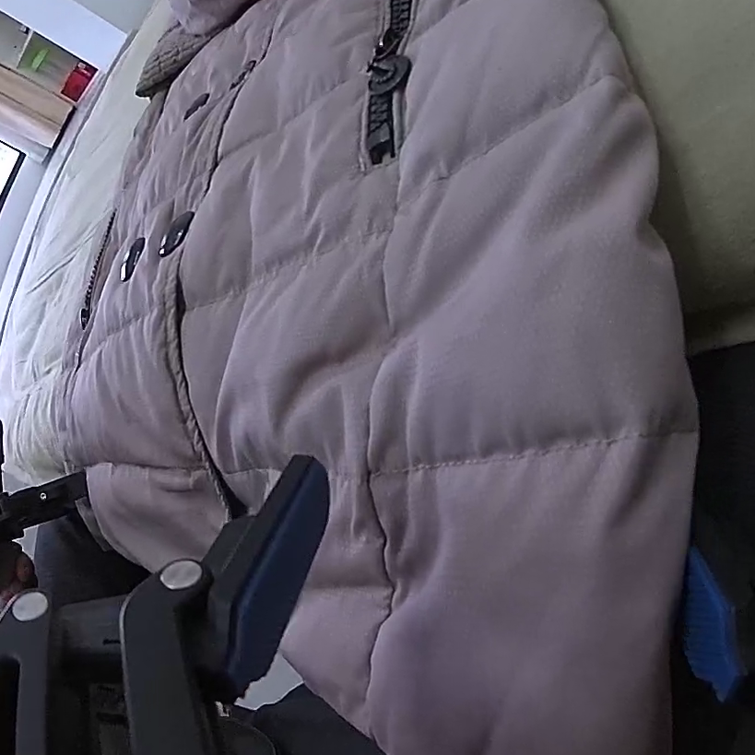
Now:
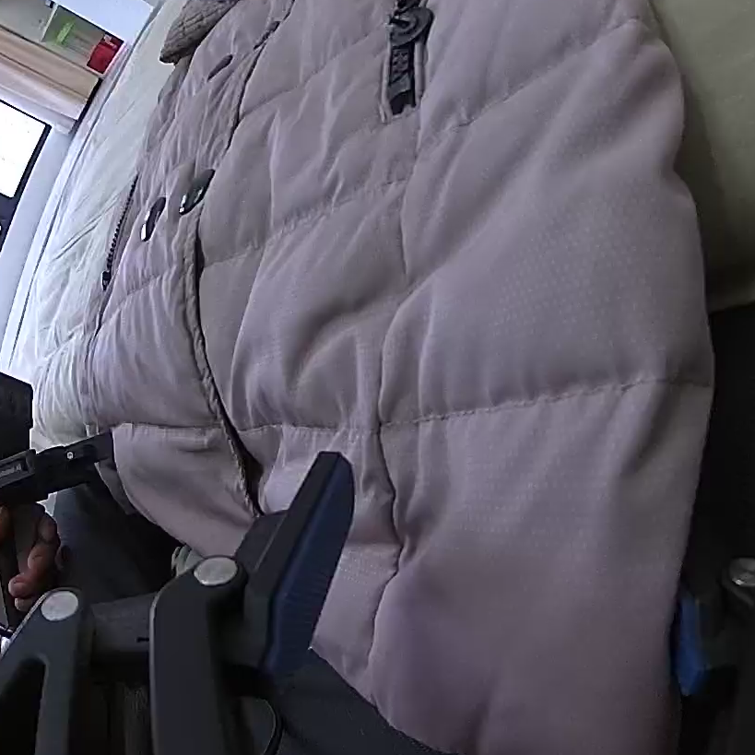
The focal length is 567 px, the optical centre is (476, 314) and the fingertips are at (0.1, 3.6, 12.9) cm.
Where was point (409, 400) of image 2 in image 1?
[398, 450]
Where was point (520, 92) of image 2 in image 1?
[499, 147]
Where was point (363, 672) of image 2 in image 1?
[361, 708]
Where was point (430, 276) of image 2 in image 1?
[415, 329]
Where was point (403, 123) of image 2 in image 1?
[383, 173]
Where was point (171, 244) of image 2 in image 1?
[152, 286]
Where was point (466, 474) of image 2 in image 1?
[457, 522]
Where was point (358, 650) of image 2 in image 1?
[355, 688]
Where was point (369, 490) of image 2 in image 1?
[360, 536]
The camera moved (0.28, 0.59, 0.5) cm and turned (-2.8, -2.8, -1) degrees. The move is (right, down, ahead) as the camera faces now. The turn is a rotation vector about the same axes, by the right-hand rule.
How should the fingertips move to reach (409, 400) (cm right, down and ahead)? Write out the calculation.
Match in image 1: (398, 450)
Lens distortion: too large to triangulate
Depth ≈ 13.0 cm
Right of the camera = (x − centre x) × depth / focal length = (409 − 476) × 13.0 / 567 = -1.5 cm
Down from the camera = (y − centre y) × depth / focal length = (400 − 314) × 13.0 / 567 = 2.0 cm
Offset = (right, down, depth) − fingertips = (-1.5, 2.0, 13.0) − (0.1, 3.6, 12.9) = (-1.6, -1.6, 0.1) cm
Between the fingers? maybe
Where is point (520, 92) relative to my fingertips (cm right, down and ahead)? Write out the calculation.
Match in image 1: (499, 147)
Lens distortion: too large to triangulate
Depth ≈ 13.2 cm
Right of the camera ≈ 1.1 cm
Down from the camera ≈ -5.5 cm
Offset = (right, down, depth) − fingertips = (1.1, -5.5, 13.2) − (0.1, 3.6, 12.9) = (1.0, -9.1, 0.3) cm
Between the fingers? no
